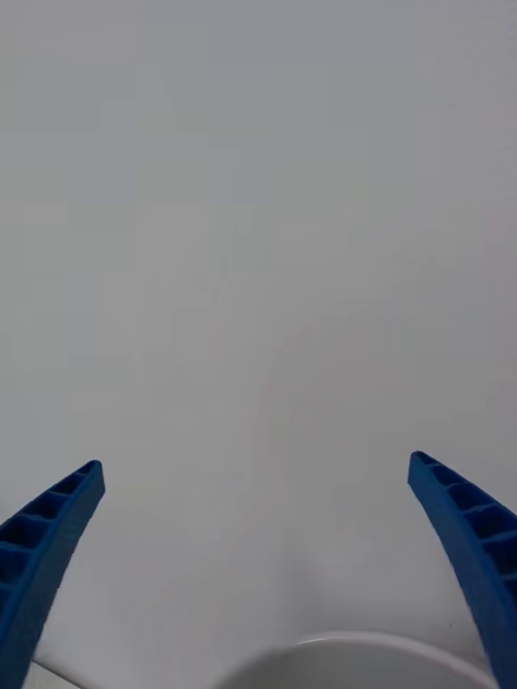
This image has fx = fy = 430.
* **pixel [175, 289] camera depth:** 27.9 centimeters
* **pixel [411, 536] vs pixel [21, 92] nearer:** Pixel [411, 536]
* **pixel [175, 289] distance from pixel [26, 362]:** 15.2 centimeters
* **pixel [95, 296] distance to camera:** 30.4 centimeters
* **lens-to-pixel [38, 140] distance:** 31.4 centimeters
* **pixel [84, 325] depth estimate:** 31.1 centimeters
